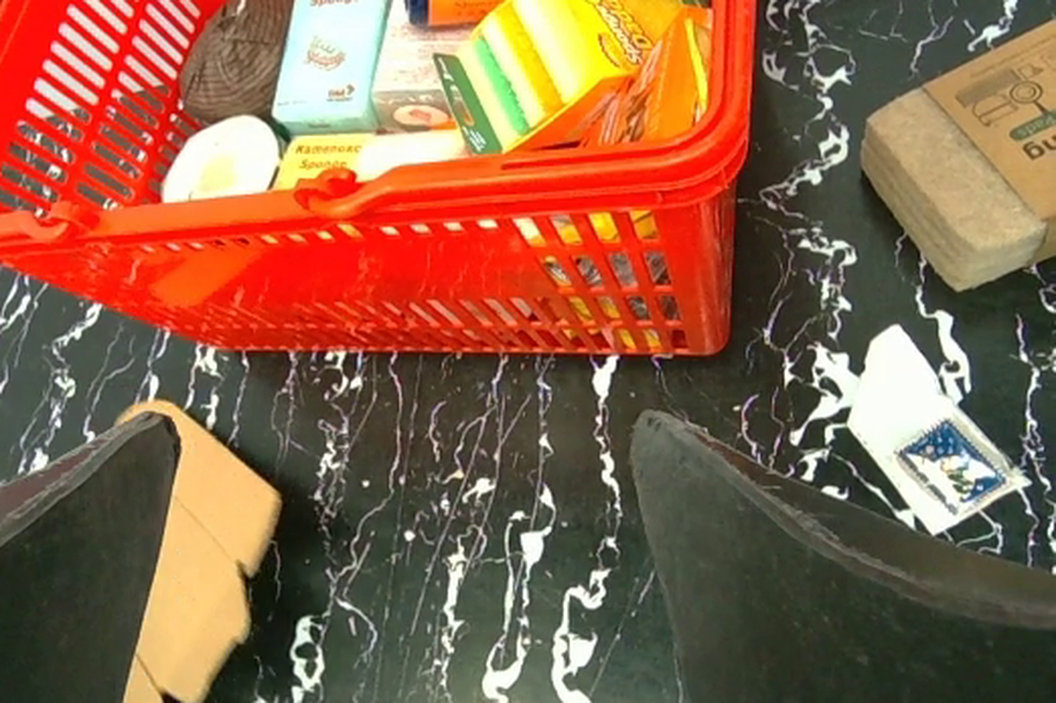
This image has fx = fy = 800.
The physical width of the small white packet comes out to 4.6 centimeters.
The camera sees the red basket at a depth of 34.4 centimeters.
